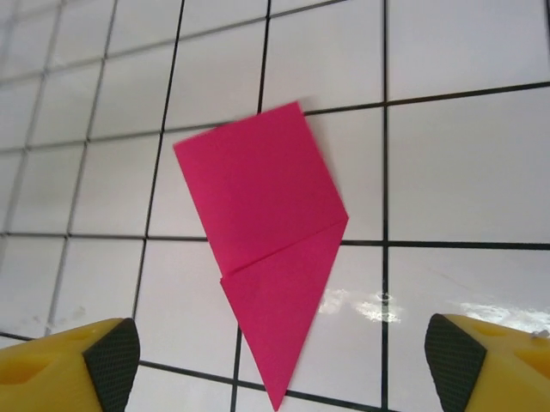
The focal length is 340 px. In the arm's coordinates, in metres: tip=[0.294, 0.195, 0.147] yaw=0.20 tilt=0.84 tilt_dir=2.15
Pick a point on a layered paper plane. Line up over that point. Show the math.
Layered paper plane: pixel (273, 216)
Spot straight below the gripper: (366, 322)
Gap right in the image ≈ -0.054 m
Gap up in the image ≈ 0.072 m
Image right, in the arm's axes = (cos(yaw), sin(yaw)) = (cos(0.20), sin(0.20)) = (0.980, 0.199)
Image up, in the arm's axes = (-sin(yaw), cos(yaw)) = (-0.199, 0.980)
Move = gap right × image right + gap up × image up = -0.054 × (0.980, 0.199) + 0.072 × (-0.199, 0.980) = (-0.067, 0.060) m
Goal = tip + move = (0.294, 0.195) + (-0.067, 0.060) = (0.227, 0.255) m
Length of the move = √((-0.067)² + 0.060²) = 0.090 m
Lined up to begin with (within 0.02 m)? 0.090 ≥ 0.02, so no
